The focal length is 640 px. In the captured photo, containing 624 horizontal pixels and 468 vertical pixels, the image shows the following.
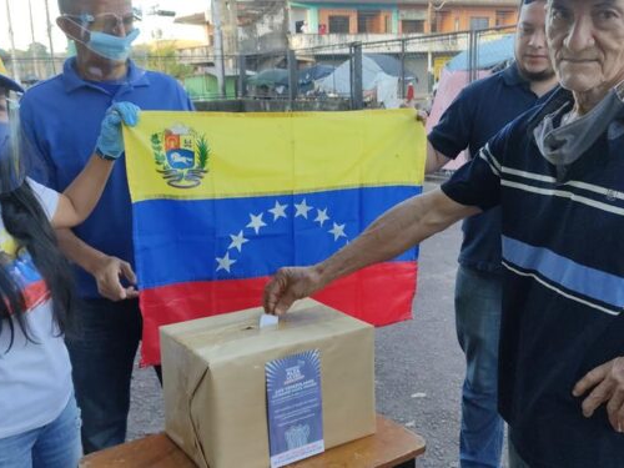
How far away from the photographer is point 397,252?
195cm

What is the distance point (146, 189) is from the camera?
2296 millimetres

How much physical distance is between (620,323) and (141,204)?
1.60 m

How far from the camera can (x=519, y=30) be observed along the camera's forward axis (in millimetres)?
2456

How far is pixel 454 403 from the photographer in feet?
11.9

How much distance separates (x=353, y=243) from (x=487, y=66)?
352 inches

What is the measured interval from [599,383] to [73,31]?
6.28 feet

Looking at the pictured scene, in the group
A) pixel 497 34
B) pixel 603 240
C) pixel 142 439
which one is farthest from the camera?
pixel 497 34

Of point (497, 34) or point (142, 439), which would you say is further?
point (497, 34)

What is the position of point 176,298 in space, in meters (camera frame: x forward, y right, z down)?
(2.42, -0.51, 0.25)

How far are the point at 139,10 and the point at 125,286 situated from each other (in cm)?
100

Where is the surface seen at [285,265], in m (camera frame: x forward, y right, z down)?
(2.64, -0.11, 0.13)

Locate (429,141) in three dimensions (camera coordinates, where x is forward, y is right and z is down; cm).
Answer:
(285, 53, -41)

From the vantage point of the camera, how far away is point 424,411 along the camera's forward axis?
3550 millimetres

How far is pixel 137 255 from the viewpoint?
2.30 metres

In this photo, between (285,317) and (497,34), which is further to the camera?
(497,34)

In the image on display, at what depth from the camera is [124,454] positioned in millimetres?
1645

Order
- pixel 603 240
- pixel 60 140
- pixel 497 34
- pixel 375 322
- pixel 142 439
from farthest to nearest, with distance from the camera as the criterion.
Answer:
1. pixel 497 34
2. pixel 375 322
3. pixel 60 140
4. pixel 142 439
5. pixel 603 240

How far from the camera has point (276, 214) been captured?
8.48ft

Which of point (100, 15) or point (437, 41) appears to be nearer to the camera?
point (100, 15)

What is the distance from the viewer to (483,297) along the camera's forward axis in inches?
101

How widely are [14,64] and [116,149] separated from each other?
40.3 ft

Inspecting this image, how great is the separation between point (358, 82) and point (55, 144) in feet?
30.3
